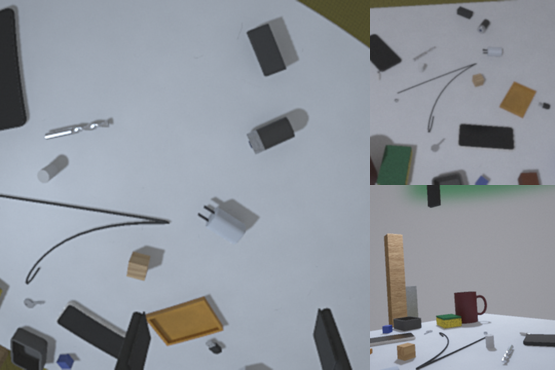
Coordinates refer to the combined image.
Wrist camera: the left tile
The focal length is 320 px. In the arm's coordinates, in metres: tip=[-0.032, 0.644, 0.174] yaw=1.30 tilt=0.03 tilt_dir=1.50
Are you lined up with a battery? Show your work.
Battery: at (270, 135)
Spot straight below the gripper: (222, 167)
Error right in the image: about 0.054 m
Error up in the image: about 0.044 m
Image right, in the arm's axes = (cos(yaw), sin(yaw)) = (cos(1.30), sin(1.30)) = (0.267, 0.964)
Image up, in the arm's axes = (-sin(yaw), cos(yaw)) = (-0.964, 0.267)
Move = error right * image right + error up * image up = 0.054 * (0.267, 0.964) + 0.044 * (-0.964, 0.267) = (-0.028, 0.064) m
Goal = tip + move = (-0.032, 0.644) + (-0.028, 0.064) = (-0.060, 0.708) m
Length of the move = sqrt((-0.028)^2 + 0.064^2) = 0.070 m
Lined up (within 0.02 m)? 0.070 >= 0.02, so no
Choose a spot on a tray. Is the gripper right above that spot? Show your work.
Tray: at (185, 322)
Spot straight below the gripper: (222, 167)
Error right in the image: about -0.066 m
Error up in the image: about -0.250 m
Image right, in the arm's axes = (cos(yaw), sin(yaw)) = (cos(1.30), sin(1.30)) = (0.267, 0.964)
Image up, in the arm's axes = (-sin(yaw), cos(yaw)) = (-0.964, 0.267)
Move = error right * image right + error up * image up = -0.066 * (0.267, 0.964) + (-0.250) * (-0.964, 0.267) = (0.223, -0.130) m
Goal = tip + move = (-0.032, 0.644) + (0.223, -0.130) = (0.191, 0.514) m
Length of the move = sqrt(0.223^2 + (-0.130)^2) = 0.258 m
Lined up (within 0.02 m)? 0.258 >= 0.02, so no
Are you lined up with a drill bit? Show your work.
Drill bit: at (75, 129)
Spot straight below the gripper: (222, 167)
Error right in the image: about -0.177 m
Error up in the image: about 0.058 m
Image right, in the arm's axes = (cos(yaw), sin(yaw)) = (cos(1.30), sin(1.30)) = (0.267, 0.964)
Image up, in the arm's axes = (-sin(yaw), cos(yaw)) = (-0.964, 0.267)
Move = error right * image right + error up * image up = -0.177 * (0.267, 0.964) + 0.058 * (-0.964, 0.267) = (-0.103, -0.155) m
Goal = tip + move = (-0.032, 0.644) + (-0.103, -0.155) = (-0.135, 0.489) m
Length of the move = sqrt((-0.103)^2 + (-0.155)^2) = 0.186 m
Lined up (within 0.02 m)? 0.186 >= 0.02, so no
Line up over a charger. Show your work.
Charger: at (224, 225)
Spot straight below the gripper: (222, 167)
Error right in the image: about 0.000 m
Error up in the image: about -0.065 m
Image right, in the arm's axes = (cos(yaw), sin(yaw)) = (cos(1.30), sin(1.30)) = (0.267, 0.964)
Image up, in the arm's axes = (-sin(yaw), cos(yaw)) = (-0.964, 0.267)
Move = error right * image right + error up * image up = 0.000 * (0.267, 0.964) + (-0.065) * (-0.964, 0.267) = (0.063, -0.017) m
Goal = tip + move = (-0.032, 0.644) + (0.063, -0.017) = (0.031, 0.627) m
Length of the move = sqrt(0.063^2 + (-0.017)^2) = 0.065 m
Already lined up (within 0.02 m)? 0.065 >= 0.02, so no
